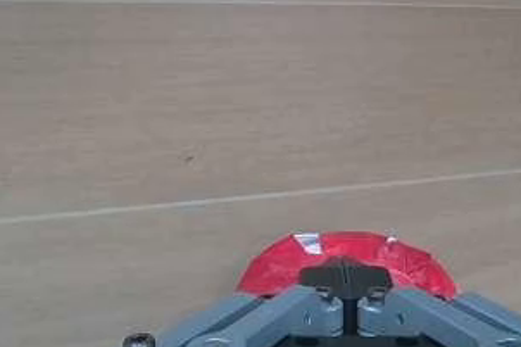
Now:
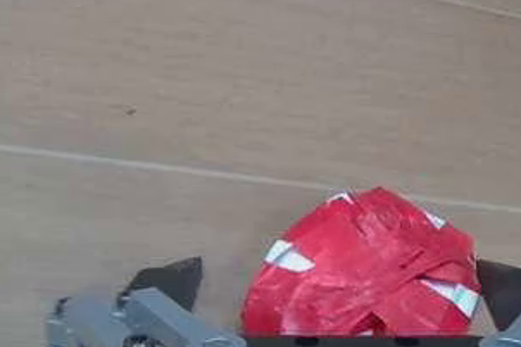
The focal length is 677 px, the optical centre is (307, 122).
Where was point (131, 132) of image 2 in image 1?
[188, 174]
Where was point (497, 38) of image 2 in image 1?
[460, 29]
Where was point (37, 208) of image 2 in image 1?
[133, 255]
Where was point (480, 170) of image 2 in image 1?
[481, 143]
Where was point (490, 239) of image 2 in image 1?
[507, 199]
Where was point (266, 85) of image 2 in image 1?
[285, 110]
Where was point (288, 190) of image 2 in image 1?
[333, 195]
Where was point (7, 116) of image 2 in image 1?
[79, 183]
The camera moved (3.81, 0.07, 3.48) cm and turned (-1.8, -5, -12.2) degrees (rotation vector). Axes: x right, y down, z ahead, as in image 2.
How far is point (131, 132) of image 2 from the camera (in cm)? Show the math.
Match in image 1: (188, 174)
Lens distortion: small
With the camera's turn undone = (188, 174) rotated by (1.8, 5, 12.2) degrees = (242, 133)
Parallax in x = 242 - 131 = 111 px
Pixels from centre = 242 - 307 = -65 px
Depth = (focal length * move right - pixels from centre * move ahead) / parallax = (677 * 3.81 - (-65) * 3.48) / 111 = (2579.37 - (-226.2)) / 111 = 2805.57 / 111 = 25.3 cm
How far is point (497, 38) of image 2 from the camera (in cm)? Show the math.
Match in image 1: (460, 29)
Lens distortion: small
With the camera's turn undone = (460, 29) rotated by (1.8, 5, 12.2) degrees = (543, 47)
Parallax in x = 543 - 497 = 46 px
Pixels from centre = 543 - 307 = 236 px
Depth = (focal length * move right - pixels from centre * move ahead) / parallax = (677 * 3.81 - 236 * 3.48) / 46 = (2579.37 - 821.28) / 46 = 1758.09 / 46 = 38.2 cm
